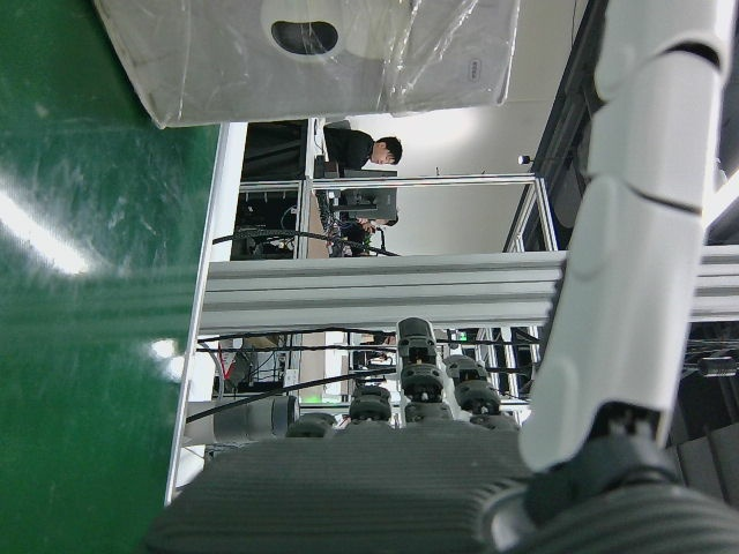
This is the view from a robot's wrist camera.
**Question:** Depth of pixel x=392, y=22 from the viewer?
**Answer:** 8.3 inches

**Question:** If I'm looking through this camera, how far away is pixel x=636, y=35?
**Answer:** 2.8 inches

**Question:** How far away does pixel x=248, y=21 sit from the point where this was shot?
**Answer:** 8.2 inches

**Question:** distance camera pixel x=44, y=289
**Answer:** 6.2 inches

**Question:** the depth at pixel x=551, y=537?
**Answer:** 2.5 inches

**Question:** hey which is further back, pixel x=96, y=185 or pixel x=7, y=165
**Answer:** Pixel x=96, y=185

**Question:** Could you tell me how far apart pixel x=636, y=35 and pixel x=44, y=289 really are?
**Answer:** 6.4 inches

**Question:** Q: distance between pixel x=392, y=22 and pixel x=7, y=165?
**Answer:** 5.7 inches

